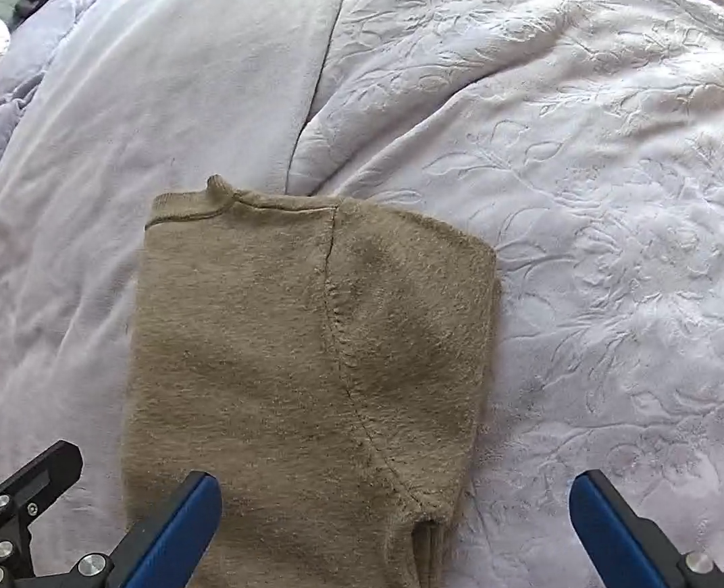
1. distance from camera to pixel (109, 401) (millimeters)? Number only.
271
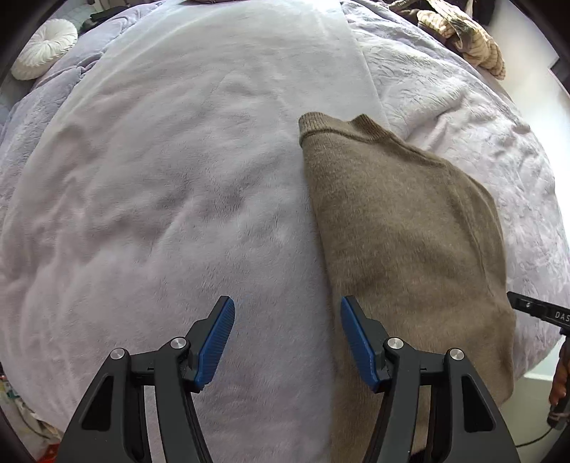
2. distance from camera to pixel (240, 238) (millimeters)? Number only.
152
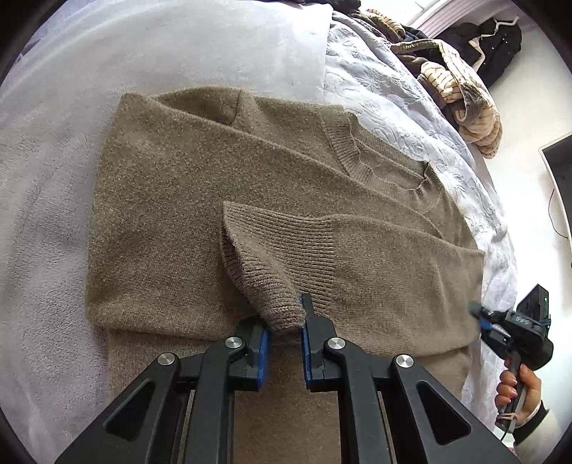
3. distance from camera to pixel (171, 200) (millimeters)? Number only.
111
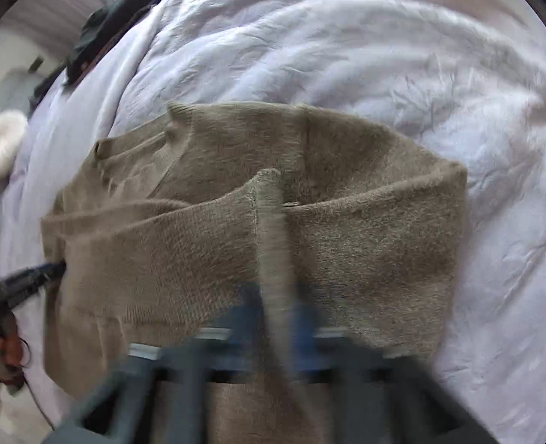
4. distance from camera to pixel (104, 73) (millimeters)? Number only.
230
